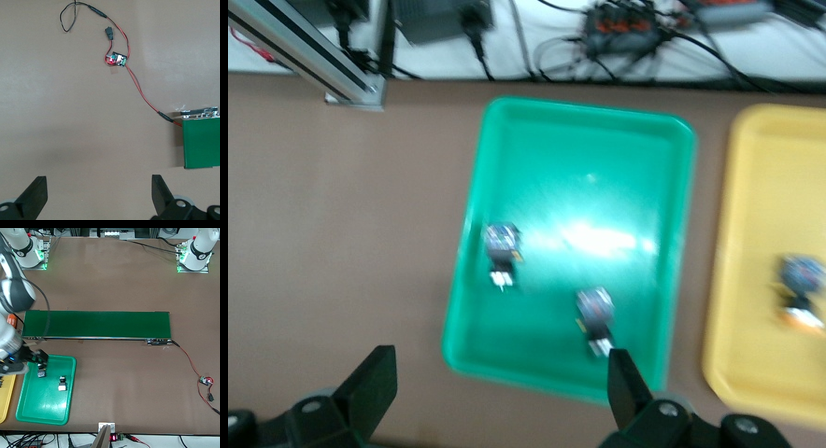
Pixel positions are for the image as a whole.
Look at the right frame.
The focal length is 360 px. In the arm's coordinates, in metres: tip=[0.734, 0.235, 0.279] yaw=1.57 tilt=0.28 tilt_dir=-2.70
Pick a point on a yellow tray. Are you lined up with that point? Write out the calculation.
Yellow tray: at (761, 187)
Spot straight below the gripper: (546, 304)
Gap right in the image ≈ 0.255 m
Gap up in the image ≈ 0.134 m
Image right, in the arm's axes = (cos(yaw), sin(yaw)) = (cos(1.57), sin(1.57)) = (0.001, 1.000)
Image up, in the arm's axes = (-sin(yaw), cos(yaw)) = (-1.000, 0.001)
Move = gap right * image right + gap up * image up = 0.255 * (0.001, 1.000) + 0.134 * (-1.000, 0.001) = (-0.134, 0.255) m
Goal = tip + move = (0.734, 0.235) + (-0.134, 0.255) = (0.600, 0.490) m
Distance to move = sqrt((-0.134)^2 + 0.255^2) = 0.288 m
Lined up (within 0.02 m)? 0.288 >= 0.02, so no
